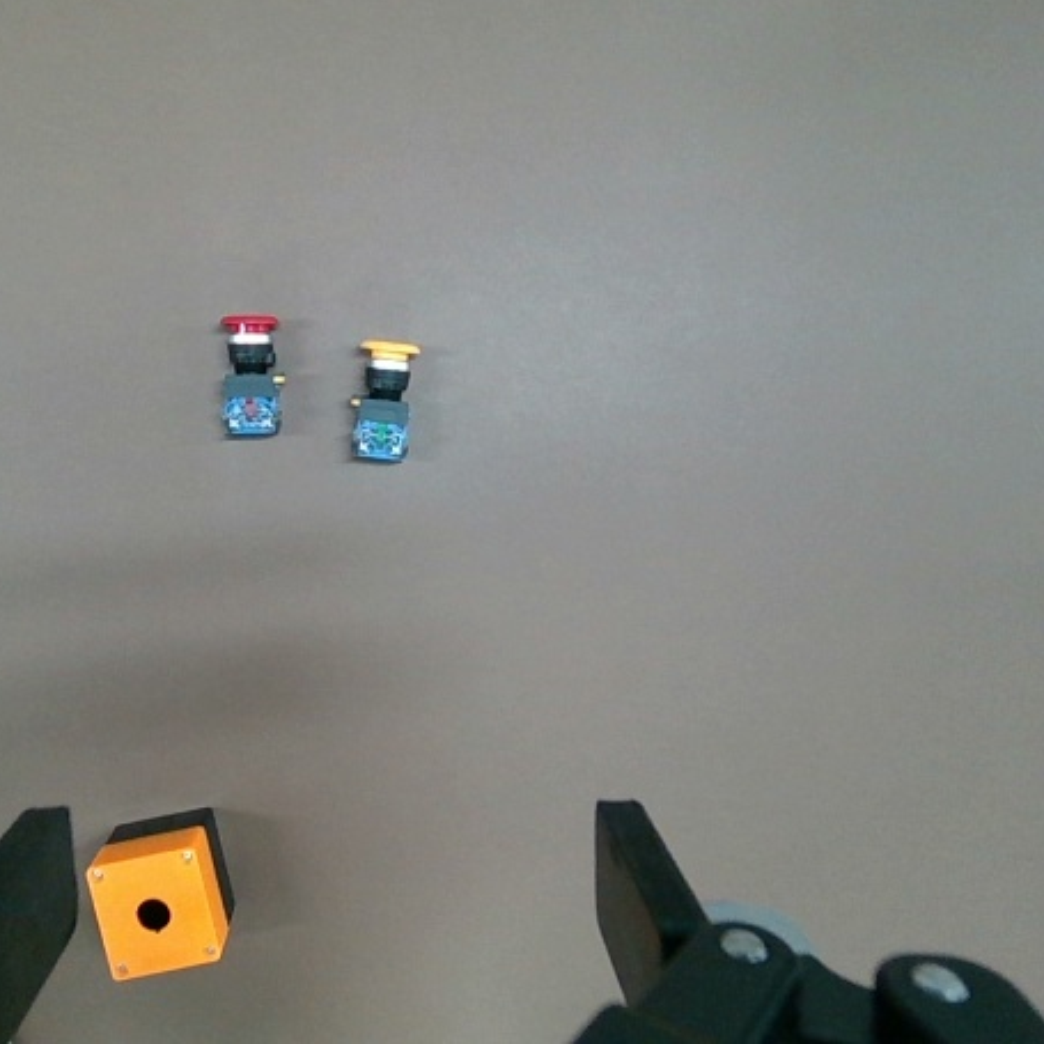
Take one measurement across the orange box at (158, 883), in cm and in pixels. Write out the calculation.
Physical size ≈ 9.7 cm
Edge pixels: (145, 820), (177, 968)
Size in the image = √((177 - 145)² + (968 - 820)²) = 151 px
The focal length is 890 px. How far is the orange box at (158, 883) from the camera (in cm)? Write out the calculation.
Depth = focal length × physical size / size in the image = 890 × 9.7 / 151 = 57.2 cm
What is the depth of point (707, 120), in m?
0.59
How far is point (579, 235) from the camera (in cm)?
59.6
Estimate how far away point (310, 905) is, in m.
0.63
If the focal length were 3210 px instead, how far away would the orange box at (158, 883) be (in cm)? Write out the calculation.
Depth = focal length × physical size / size in the image = 3210 × 9.7 / 151 = 206.2 cm
